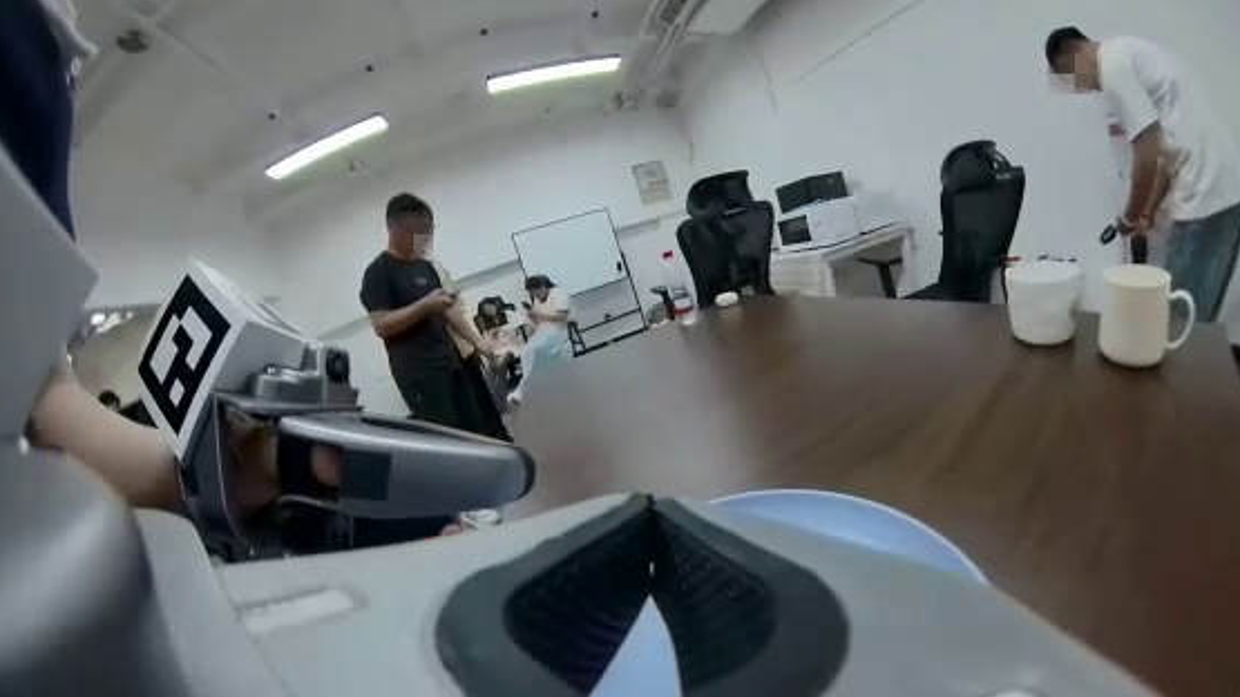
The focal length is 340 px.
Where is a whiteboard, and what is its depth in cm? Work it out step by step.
Position in the image: (577, 251)
Opposite edges: (523, 268), (618, 243)
Apparent size = √((618 - 523)² + (268 - 243)²) = 98 px
Real size ≈ 124.3 cm
Depth = focal length × real size / apparent size = 340 × 124.3 / 98 = 431.2 cm
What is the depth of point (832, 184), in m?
2.50
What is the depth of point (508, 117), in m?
3.87
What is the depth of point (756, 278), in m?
1.75
